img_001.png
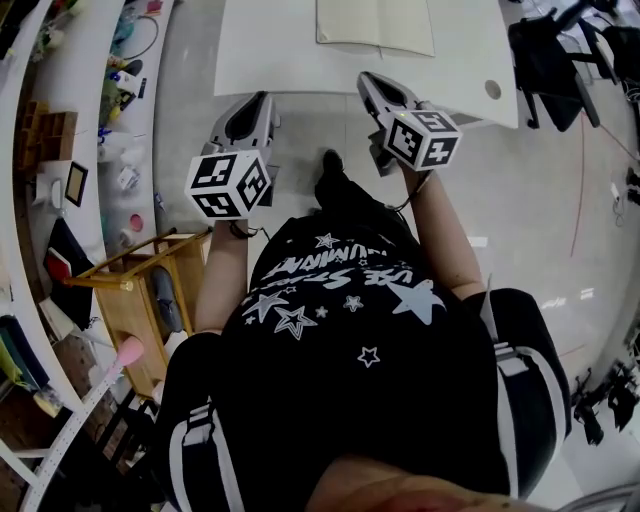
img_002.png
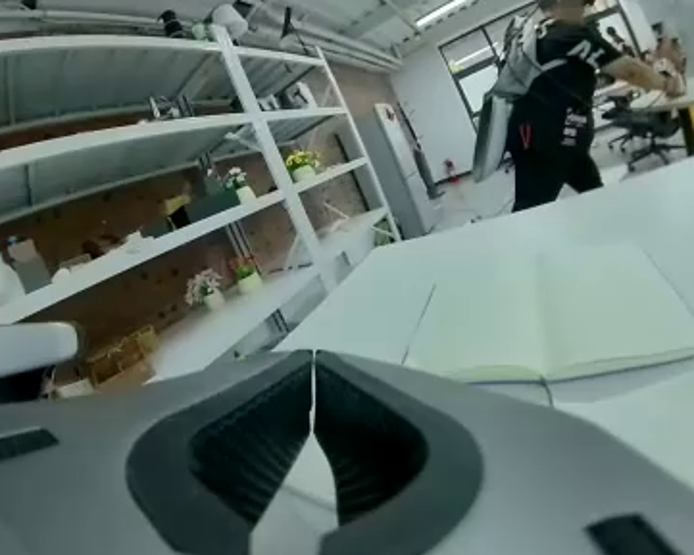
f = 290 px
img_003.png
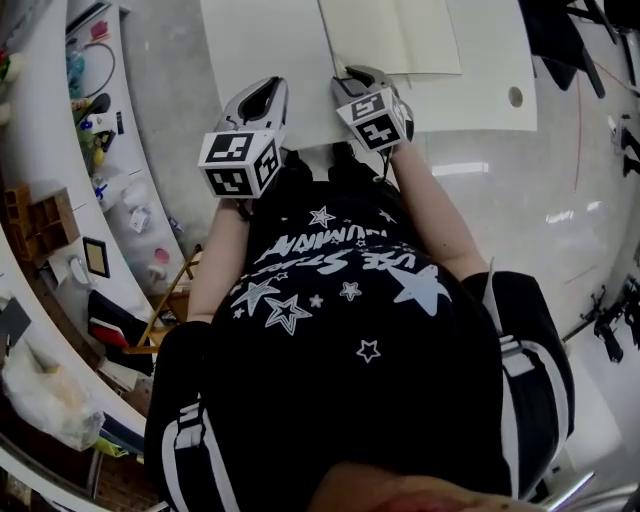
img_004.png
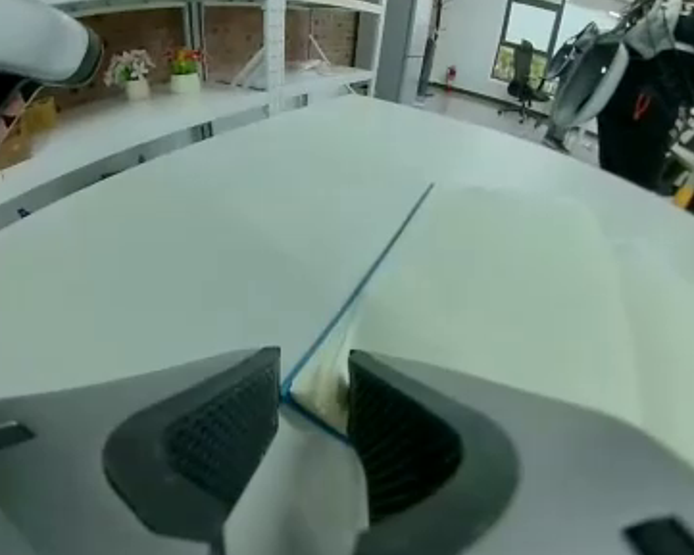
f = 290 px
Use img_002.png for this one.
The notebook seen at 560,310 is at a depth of 0.289 metres.
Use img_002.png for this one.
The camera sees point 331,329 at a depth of 0.479 metres.
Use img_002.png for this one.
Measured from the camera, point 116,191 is 1.216 metres away.
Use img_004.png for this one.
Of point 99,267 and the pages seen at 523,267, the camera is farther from the pages seen at 523,267.
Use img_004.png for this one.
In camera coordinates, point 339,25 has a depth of 1.924 metres.
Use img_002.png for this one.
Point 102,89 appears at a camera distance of 0.917 metres.
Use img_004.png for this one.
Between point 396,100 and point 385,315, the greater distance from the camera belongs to point 396,100.
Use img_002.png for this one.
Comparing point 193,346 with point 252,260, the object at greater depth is point 252,260.
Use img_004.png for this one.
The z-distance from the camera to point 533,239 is 0.205 metres.
